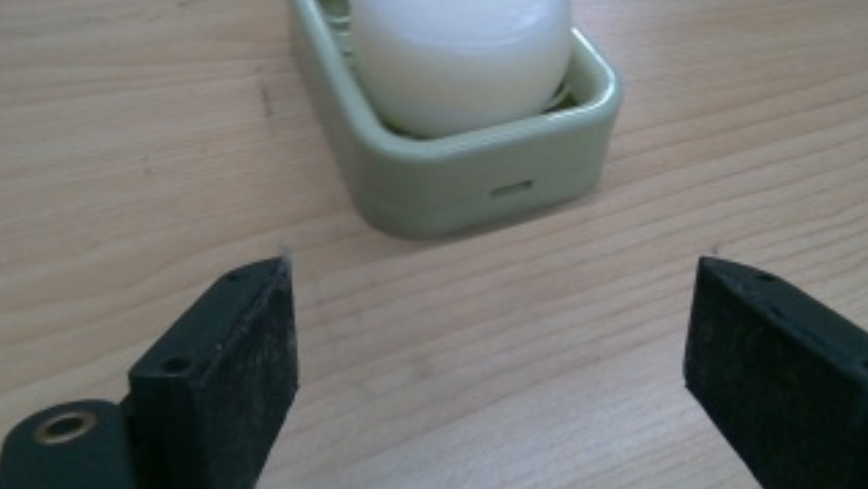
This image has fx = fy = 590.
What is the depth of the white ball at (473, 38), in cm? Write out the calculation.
Real span ≈ 6.1 cm
Endpoints: (353, 38), (571, 38)
Apparent span = 571 − 353 = 218 px
Depth = focal length × real span / apparent span = 590 × 6.1 / 218 = 16.5 cm
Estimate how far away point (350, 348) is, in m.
0.156
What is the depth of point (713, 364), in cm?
9.1
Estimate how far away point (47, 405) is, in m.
0.143
